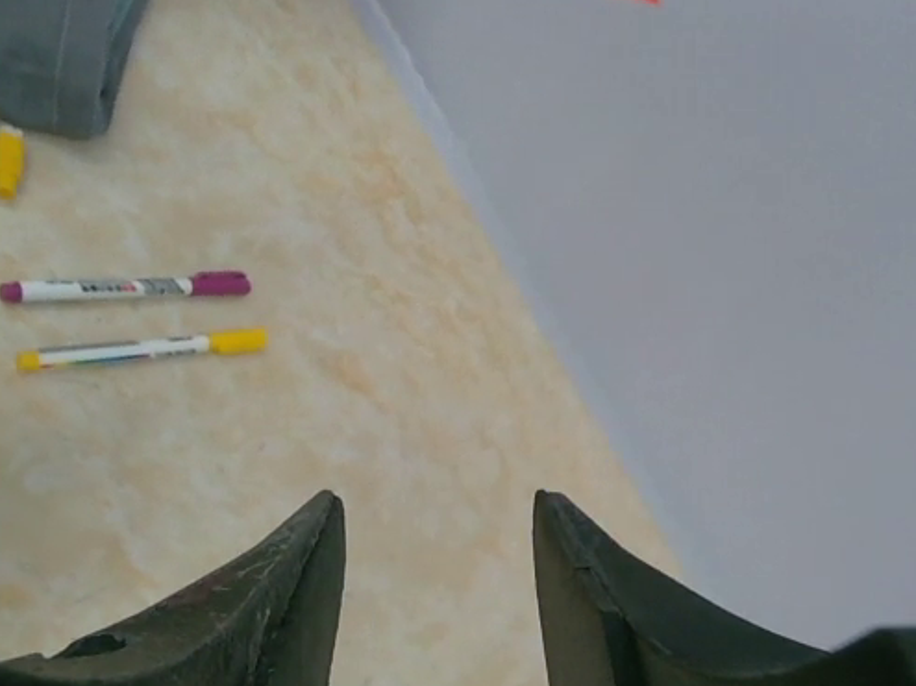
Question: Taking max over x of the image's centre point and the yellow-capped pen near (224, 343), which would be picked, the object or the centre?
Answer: the centre

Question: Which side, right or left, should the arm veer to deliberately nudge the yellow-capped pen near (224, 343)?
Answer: left

